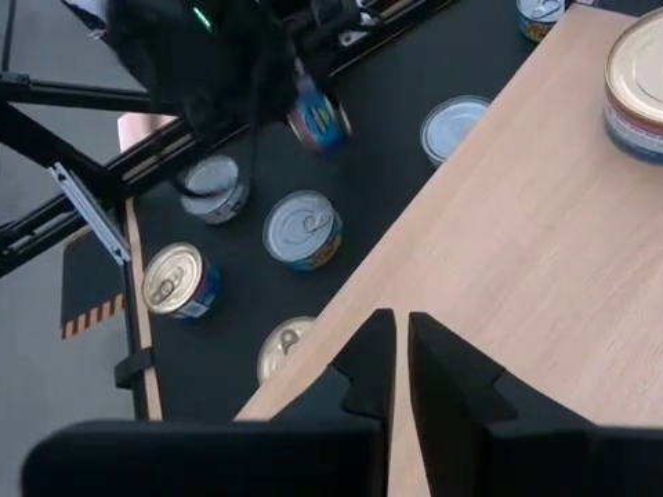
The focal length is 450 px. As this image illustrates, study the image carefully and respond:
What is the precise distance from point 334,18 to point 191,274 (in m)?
0.310

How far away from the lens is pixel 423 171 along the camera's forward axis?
0.493 m

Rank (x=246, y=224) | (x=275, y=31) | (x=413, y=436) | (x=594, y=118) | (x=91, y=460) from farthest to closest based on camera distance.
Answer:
(x=246, y=224) > (x=275, y=31) > (x=594, y=118) > (x=413, y=436) > (x=91, y=460)

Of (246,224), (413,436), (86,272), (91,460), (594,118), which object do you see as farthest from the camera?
(86,272)

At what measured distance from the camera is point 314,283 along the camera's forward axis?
494 millimetres

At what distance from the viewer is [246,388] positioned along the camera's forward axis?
0.477m

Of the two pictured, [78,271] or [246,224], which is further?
[78,271]

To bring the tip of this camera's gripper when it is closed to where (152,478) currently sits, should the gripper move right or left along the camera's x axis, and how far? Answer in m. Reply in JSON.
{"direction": "left", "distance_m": 0.032}

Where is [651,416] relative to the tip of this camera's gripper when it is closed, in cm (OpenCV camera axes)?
(13.7, 6.3, 9.7)

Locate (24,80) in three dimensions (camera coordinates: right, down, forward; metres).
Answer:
(-0.348, -0.191, 0.529)

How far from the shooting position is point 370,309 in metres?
0.291

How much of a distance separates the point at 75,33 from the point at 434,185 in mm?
3447

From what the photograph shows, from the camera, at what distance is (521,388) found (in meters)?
0.066

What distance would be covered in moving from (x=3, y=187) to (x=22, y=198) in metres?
0.254

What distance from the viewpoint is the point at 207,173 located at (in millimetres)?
591

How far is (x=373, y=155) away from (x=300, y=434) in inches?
20.29

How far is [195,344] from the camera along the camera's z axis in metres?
0.527

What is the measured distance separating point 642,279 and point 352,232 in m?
0.308

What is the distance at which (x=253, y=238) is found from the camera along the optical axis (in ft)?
1.827

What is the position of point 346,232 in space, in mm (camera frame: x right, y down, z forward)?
(17, -18, 503)

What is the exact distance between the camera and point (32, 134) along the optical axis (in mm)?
574

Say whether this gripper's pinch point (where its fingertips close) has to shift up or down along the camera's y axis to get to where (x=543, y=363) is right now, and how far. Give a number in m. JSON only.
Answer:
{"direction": "down", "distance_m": 0.044}

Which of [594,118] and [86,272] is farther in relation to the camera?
[86,272]

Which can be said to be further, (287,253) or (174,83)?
(287,253)

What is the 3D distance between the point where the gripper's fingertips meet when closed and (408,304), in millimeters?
177

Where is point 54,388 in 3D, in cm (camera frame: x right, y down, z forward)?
(-109.1, 55.4, 182.7)
